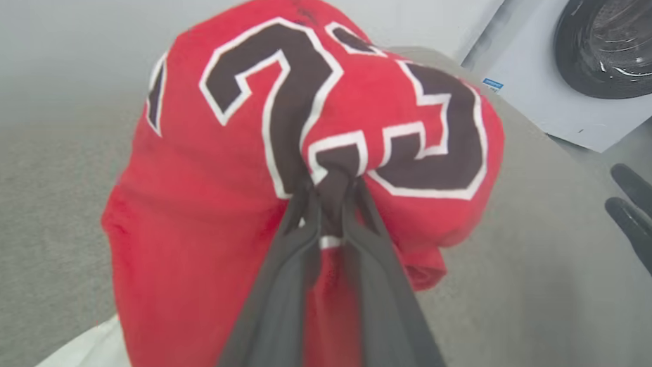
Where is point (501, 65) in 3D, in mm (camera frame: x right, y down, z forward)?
(601, -403, 1122)

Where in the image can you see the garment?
[225,196]

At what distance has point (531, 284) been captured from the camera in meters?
0.34

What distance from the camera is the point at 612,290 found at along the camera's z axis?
15.04 inches

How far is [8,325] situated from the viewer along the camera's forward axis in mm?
201

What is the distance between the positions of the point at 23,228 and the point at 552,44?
4.203ft

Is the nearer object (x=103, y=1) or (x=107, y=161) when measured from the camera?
(x=107, y=161)

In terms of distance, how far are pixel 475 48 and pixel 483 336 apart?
1.06 metres

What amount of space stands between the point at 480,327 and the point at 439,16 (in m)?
0.72

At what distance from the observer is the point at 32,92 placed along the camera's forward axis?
0.44m

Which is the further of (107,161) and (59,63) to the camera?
(59,63)

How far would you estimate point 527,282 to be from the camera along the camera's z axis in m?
0.34

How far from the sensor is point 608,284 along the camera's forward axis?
38.5 cm

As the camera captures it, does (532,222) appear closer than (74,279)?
No

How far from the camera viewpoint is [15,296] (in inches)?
8.28

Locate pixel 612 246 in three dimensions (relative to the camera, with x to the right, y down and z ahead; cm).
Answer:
(37.5, 8.4, 42.9)

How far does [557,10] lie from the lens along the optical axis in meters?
0.95

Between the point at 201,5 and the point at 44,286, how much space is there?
39.7cm
